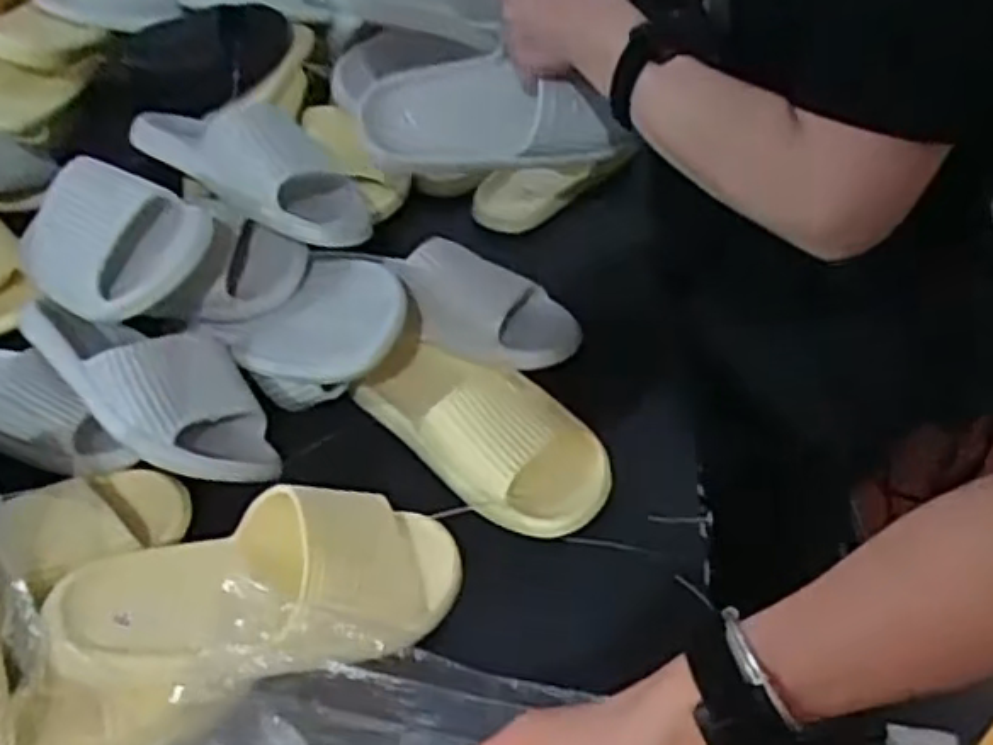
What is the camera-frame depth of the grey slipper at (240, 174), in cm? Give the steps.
Opposite edges: (145, 112), (362, 244)
True size across the line of sight ≈ 22.0 cm
Size in the image = √((362 − 145)² + (244 − 112)²) = 254 px
Focal length ≈ 970 px
Depth = focal length × true size / size in the image = 970 × 22.0 / 254 = 84.0 cm
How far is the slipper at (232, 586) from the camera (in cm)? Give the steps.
Opposite edges: (41, 607), (461, 559)
True size across the line of sight ≈ 25.6 cm
Size in the image = √((461 − 41)² + (607 − 559)²) = 423 px
Depth = focal length × true size / size in the image = 970 × 25.6 / 423 = 58.7 cm
